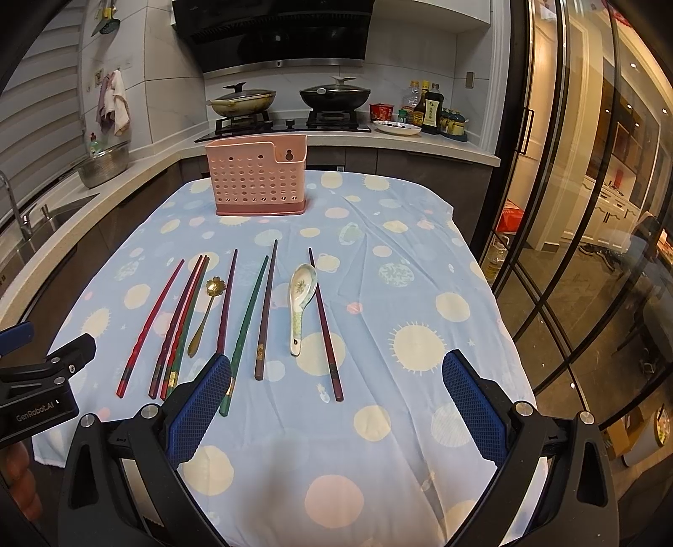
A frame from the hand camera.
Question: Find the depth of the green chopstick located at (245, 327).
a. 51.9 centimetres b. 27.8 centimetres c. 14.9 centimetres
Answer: b

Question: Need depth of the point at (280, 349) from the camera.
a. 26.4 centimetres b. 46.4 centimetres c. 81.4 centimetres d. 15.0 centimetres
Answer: a

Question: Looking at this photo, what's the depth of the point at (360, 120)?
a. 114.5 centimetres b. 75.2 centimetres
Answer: a

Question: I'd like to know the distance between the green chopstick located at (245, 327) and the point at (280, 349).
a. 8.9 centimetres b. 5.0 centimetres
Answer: b

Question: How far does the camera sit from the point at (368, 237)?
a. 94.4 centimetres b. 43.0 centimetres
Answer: b

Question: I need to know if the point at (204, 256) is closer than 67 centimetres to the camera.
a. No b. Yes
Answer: b

